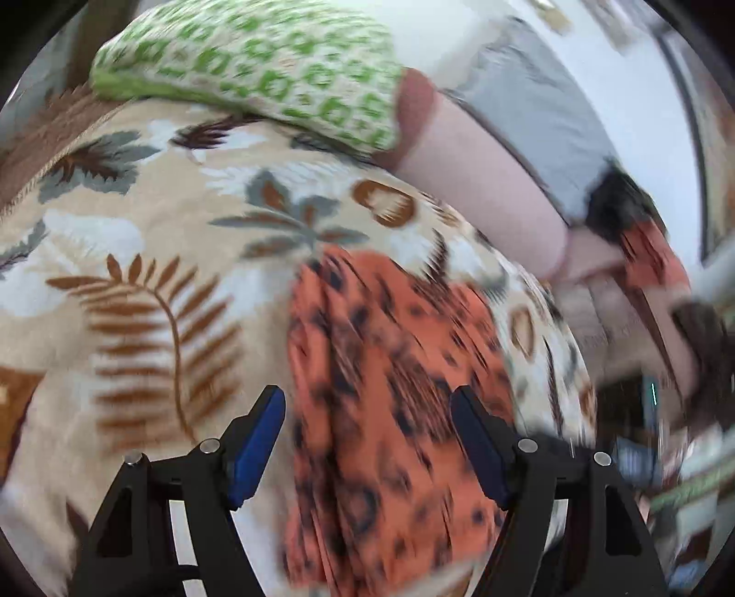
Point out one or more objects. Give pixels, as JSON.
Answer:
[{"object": "green-checked pillow", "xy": [257, 68]}]

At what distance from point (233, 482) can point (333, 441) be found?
0.096 meters

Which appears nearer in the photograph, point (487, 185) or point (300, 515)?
point (300, 515)

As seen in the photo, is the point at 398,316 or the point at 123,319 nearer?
the point at 123,319

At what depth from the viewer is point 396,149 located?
0.508 m

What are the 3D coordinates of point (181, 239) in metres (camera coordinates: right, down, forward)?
(-0.151, -0.062, 0.189)

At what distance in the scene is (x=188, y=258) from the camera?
185 mm

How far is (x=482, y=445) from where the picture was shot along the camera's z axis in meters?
0.082

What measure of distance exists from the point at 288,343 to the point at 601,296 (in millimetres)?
1081

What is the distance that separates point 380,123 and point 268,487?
46.1cm

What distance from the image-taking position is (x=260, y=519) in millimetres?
126

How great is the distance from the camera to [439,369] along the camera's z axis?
22.7 centimetres

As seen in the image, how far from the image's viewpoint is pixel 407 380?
0.201 m

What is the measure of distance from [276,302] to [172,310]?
8.5 cm

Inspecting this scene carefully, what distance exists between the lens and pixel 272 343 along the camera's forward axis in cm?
19.9

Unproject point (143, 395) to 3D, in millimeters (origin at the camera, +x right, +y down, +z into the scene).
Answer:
(-132, 47, 123)

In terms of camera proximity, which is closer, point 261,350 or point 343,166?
point 261,350

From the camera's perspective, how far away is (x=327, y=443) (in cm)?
15.0
